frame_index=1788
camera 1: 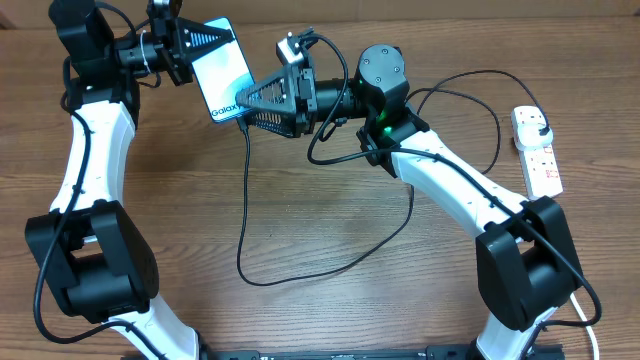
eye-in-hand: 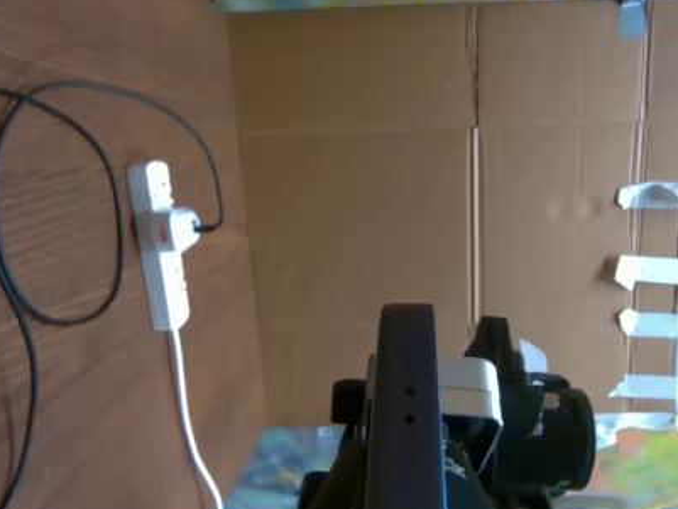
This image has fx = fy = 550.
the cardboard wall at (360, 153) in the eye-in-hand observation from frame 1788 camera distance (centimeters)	102.4
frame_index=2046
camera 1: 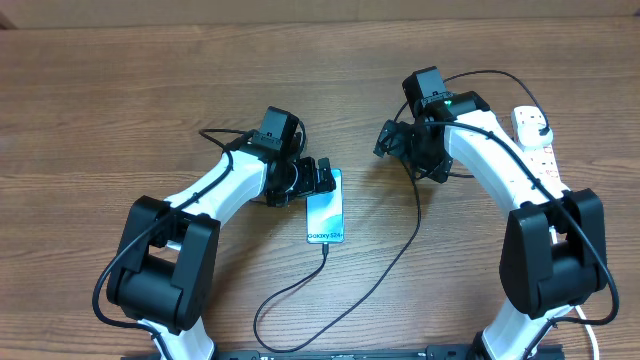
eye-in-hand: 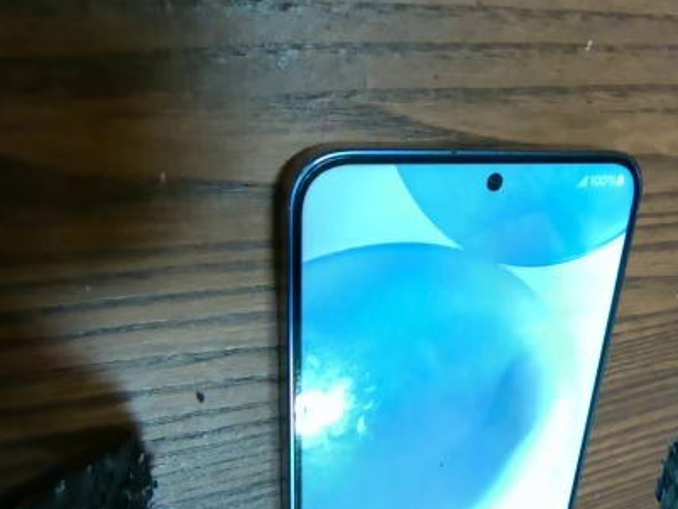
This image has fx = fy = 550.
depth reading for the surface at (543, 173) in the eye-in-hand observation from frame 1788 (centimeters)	97.8
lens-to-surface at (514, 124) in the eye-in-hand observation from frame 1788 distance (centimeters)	96.9
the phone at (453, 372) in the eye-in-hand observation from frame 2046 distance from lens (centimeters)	10.8
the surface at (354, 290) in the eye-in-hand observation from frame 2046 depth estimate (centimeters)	9.6
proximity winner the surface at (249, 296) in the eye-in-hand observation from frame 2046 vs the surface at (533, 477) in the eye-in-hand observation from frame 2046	surface at (249, 296) in the eye-in-hand observation from frame 2046
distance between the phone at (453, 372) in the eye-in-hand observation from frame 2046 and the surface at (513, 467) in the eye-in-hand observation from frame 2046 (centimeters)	3.5
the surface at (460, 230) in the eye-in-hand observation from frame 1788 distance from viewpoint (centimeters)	102.5
